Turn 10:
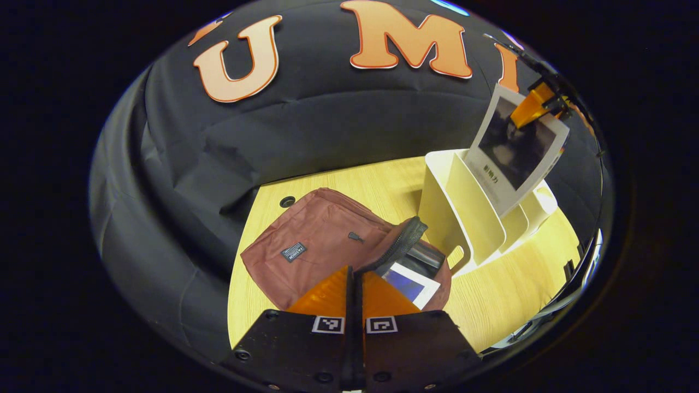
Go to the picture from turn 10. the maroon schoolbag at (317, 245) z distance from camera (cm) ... 33.9
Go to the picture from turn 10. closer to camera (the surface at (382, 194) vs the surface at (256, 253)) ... surface at (256, 253)
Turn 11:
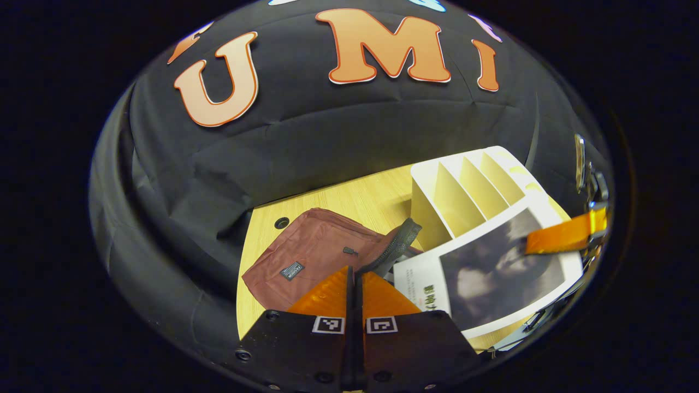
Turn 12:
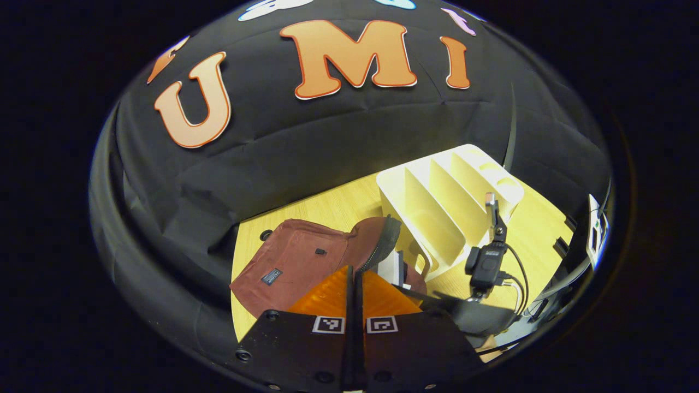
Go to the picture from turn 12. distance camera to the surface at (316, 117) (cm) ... 43.6
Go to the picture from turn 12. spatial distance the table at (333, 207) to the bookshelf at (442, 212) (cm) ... 38.4
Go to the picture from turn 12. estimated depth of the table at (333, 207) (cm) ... 61.3
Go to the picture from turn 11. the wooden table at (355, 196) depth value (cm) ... 59.7
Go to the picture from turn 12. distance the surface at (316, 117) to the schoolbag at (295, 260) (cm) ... 43.1
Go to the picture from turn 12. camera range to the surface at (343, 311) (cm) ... 7.8
